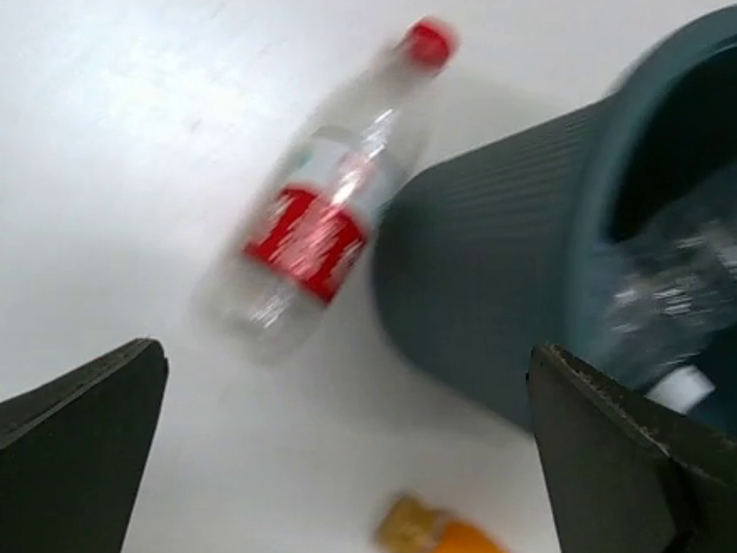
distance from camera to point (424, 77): 46 cm
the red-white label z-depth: 37 cm
